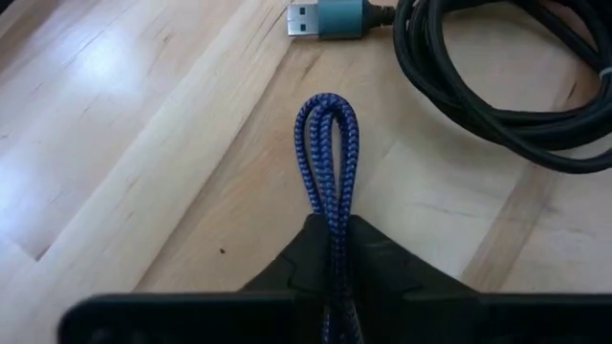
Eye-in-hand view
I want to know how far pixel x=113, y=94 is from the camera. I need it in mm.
The range from the camera to pixel x=113, y=94 is 125 millimeters.
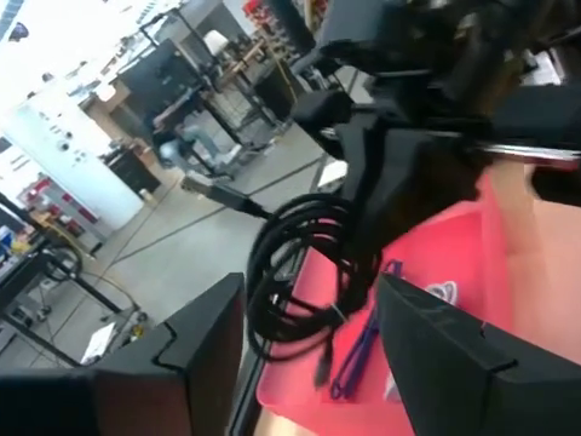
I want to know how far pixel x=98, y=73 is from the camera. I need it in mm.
The range from the camera to pixel x=98, y=73 is 4533 millimeters.
